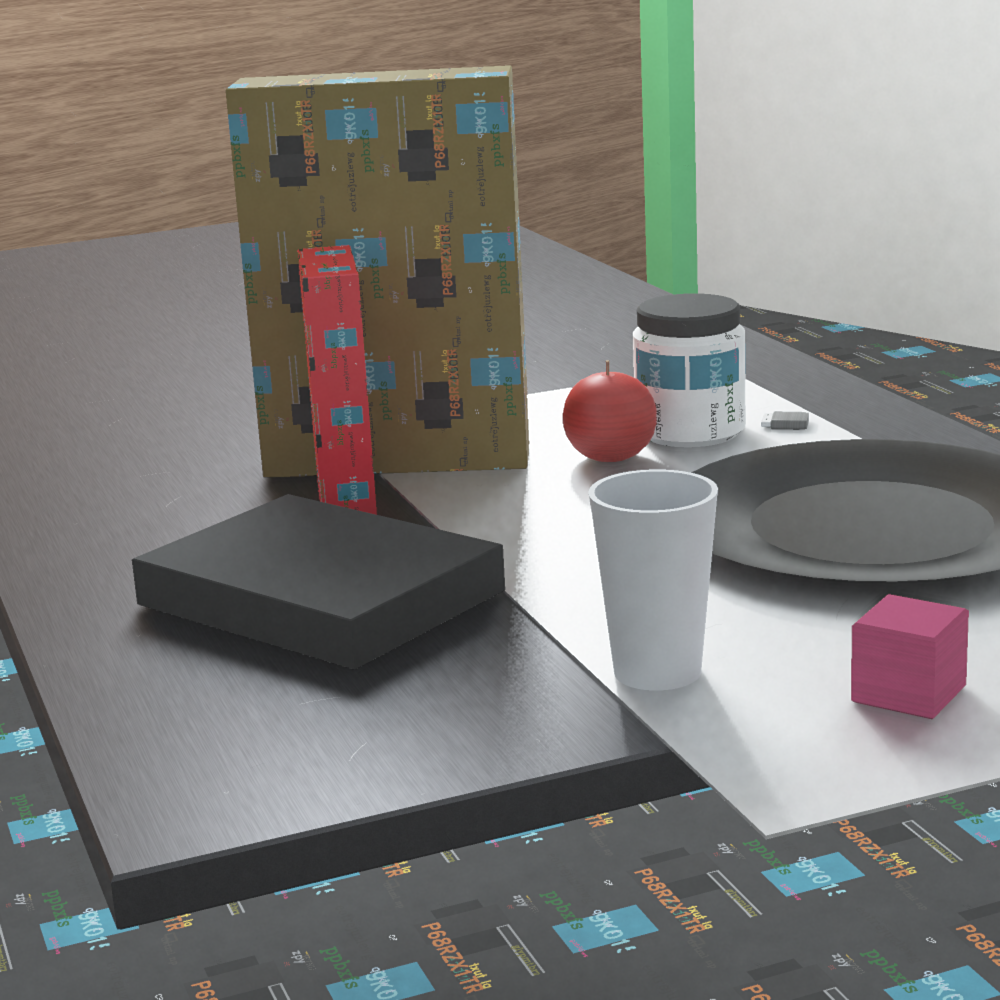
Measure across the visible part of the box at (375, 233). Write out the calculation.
Real span ~ 27.6 cm
Endpoints: (368, 72), (387, 472)
Span in the image = sqrt((387 - 368)**2 + (472 - 72)**2) = 400 px
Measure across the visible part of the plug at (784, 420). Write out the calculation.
Real span ~ 3.4 cm
Endpoints: (762, 420), (808, 420)
Span in the image = 808 - 762 = 46 px
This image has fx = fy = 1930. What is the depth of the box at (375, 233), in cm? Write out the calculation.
Depth = focal length * real span / span in the image = 1930 * 27.6 / 400 = 133.2 cm
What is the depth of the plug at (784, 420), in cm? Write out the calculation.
Depth = focal length * real span / span in the image = 1930 * 3.4 / 46 = 142.7 cm
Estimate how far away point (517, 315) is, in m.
1.321
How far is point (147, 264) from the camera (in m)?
2.079
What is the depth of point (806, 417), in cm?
141.5
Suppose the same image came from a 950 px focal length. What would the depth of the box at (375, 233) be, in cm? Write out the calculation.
Depth = focal length * real span / span in the image = 950 * 27.6 / 400 = 65.5 cm
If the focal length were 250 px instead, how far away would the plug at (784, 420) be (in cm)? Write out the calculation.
Depth = focal length * real span / span in the image = 250 * 3.4 / 46 = 18.5 cm
